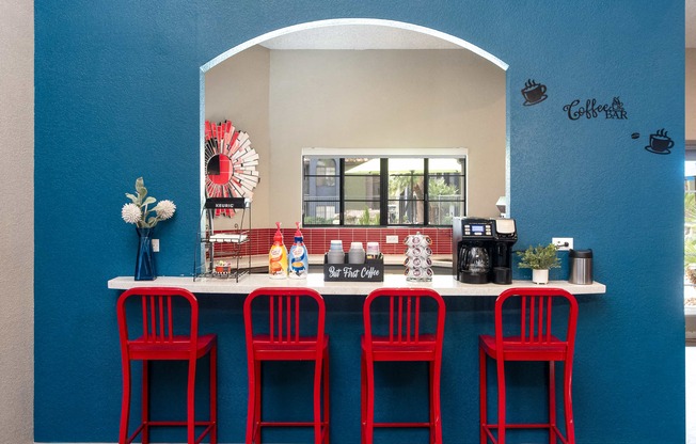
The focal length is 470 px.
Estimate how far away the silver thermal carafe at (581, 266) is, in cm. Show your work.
Opposite edges: (581, 249), (580, 284)
Actual size ≈ 19.2 cm
Size in pixels = √((581 − 580)² + (284 − 249)²) = 35 px
Distance from the camera = focal length × actual size / size in pixels = 470 × 19.2 / 35 = 257.8 cm
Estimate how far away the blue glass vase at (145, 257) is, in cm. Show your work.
Opposite edges: (145, 227), (145, 280)
Actual size ≈ 29.2 cm
Size in pixels = 280 − 227 = 53 px
Distance from the camera = focal length × actual size / size in pixels = 470 × 29.2 / 53 = 258.9 cm
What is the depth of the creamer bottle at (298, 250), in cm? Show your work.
Opposite edges: (298, 222), (298, 277)
Actual size ≈ 31.1 cm
Size in pixels = 277 − 222 = 55 px
Distance from the camera = focal length × actual size / size in pixels = 470 × 31.1 / 55 = 265.8 cm
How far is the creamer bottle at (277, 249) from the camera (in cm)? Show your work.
Opposite edges: (278, 221), (277, 277)
Actual size ≈ 31.4 cm
Size in pixels = √((278 − 277)² + (277 − 221)²) = 56 px
Distance from the camera = focal length × actual size / size in pixels = 470 × 31.4 / 56 = 263.5 cm
